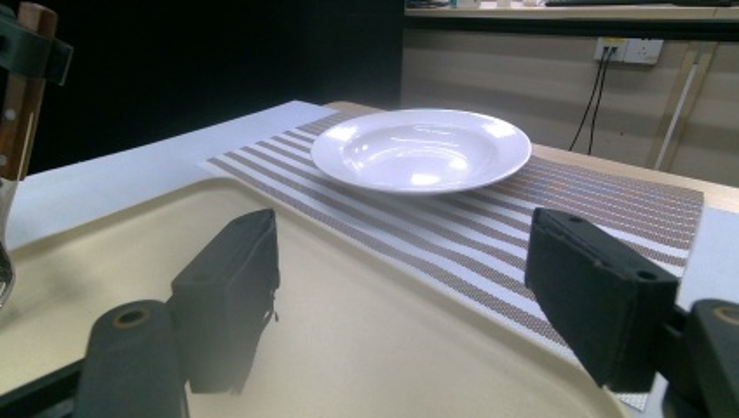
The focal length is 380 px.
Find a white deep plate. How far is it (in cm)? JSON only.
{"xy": [429, 152], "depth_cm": 41.7}
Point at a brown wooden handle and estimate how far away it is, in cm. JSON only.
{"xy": [37, 18], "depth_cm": 19.2}
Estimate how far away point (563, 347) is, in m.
0.20
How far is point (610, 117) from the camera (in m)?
1.28
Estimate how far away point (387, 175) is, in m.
0.38
